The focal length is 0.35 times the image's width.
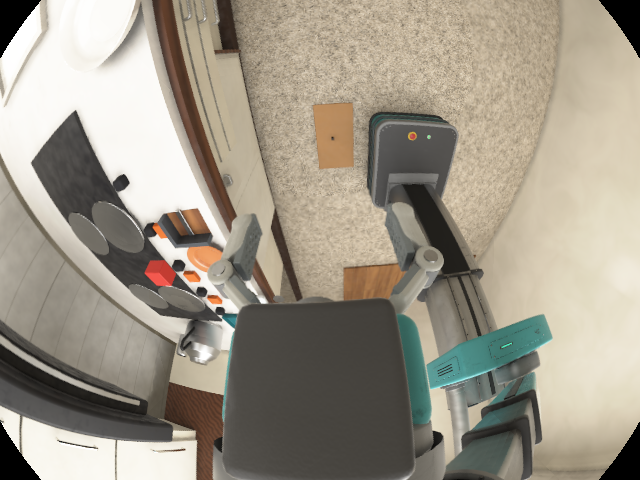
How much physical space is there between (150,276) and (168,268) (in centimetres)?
4.8

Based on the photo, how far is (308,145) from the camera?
1301 mm

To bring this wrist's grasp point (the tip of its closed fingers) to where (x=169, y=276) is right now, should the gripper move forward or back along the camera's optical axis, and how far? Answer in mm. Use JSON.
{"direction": "forward", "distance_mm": 280}

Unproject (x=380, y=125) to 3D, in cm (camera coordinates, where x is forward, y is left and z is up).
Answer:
(95.2, -29.4, 55.7)

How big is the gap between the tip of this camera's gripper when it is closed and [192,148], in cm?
43.9

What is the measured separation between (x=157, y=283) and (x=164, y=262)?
61 millimetres

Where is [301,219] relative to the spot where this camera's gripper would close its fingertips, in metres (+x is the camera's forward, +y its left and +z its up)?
(1.642, 0.149, 0.151)

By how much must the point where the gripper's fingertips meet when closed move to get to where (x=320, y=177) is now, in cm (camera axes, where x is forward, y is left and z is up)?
(135.9, -0.2, 41.6)

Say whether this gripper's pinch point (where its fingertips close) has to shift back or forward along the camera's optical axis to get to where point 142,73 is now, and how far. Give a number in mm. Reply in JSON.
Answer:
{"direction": "forward", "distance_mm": 111}

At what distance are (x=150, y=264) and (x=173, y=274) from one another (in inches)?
2.32

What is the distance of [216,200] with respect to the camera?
1.674 ft

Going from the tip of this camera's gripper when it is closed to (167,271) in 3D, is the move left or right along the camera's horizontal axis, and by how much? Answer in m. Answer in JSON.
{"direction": "left", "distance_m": 0.328}

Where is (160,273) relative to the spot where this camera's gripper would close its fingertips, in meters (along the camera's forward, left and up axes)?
(0.251, 0.329, -0.081)

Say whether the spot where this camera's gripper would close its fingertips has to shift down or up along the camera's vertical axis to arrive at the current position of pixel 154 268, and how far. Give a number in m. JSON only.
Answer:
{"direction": "down", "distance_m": 0.073}

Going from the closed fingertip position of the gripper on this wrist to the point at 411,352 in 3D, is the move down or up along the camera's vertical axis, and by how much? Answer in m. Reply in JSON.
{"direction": "down", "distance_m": 0.042}

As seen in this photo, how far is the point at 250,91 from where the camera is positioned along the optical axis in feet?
3.35

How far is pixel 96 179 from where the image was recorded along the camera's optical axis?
0.36 metres

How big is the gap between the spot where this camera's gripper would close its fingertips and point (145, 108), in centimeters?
45.4

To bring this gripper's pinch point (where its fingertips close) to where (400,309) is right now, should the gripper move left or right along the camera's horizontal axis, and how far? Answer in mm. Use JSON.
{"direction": "right", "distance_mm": 29}

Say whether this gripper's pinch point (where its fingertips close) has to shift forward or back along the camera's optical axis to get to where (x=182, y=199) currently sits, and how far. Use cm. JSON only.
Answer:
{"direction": "forward", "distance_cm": 33.9}
